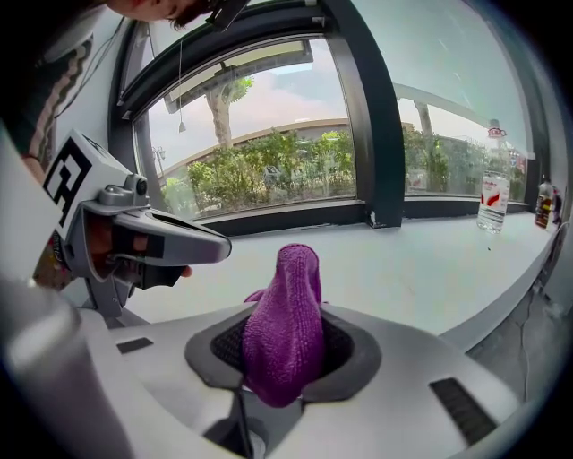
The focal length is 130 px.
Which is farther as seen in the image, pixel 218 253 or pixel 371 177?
pixel 371 177

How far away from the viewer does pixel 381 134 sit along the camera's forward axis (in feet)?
0.64

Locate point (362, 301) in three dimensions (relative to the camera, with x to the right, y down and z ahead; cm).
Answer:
(8.3, 7.5, 13.0)

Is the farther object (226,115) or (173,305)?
(226,115)

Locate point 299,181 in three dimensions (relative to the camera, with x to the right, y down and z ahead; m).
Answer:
(0.036, -0.153, 0.382)

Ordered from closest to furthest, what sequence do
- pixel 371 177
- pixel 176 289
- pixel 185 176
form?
pixel 176 289 < pixel 371 177 < pixel 185 176

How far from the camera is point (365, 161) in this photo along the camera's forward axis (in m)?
0.26

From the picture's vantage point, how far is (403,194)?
23.3 centimetres

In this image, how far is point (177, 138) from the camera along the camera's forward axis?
0.36 meters

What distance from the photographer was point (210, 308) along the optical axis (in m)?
0.15

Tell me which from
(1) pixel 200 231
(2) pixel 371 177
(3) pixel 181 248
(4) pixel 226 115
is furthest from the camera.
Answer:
(4) pixel 226 115

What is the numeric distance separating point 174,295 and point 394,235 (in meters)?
0.43

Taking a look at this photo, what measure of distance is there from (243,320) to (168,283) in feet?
0.36

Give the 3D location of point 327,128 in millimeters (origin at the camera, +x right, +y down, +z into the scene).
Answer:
(112, -293, 314)

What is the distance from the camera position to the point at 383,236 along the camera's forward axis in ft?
0.79

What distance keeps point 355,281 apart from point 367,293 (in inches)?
0.89

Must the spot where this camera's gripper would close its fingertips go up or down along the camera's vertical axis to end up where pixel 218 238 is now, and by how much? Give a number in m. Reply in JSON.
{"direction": "up", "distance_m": 0.049}

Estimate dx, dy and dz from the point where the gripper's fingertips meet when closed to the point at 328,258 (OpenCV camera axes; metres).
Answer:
(0.074, -0.012, 0.108)

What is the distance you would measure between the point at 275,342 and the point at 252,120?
1.600 feet

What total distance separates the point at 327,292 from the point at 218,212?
0.45 meters

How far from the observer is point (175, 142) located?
0.37 metres

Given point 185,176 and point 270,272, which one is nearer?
point 270,272

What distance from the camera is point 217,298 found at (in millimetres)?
171

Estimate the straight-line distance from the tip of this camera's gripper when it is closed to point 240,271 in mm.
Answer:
137

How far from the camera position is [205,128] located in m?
0.34

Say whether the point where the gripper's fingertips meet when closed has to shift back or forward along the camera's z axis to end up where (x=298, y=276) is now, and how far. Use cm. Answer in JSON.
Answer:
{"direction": "back", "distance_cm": 2.3}

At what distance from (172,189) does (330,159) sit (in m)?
0.61
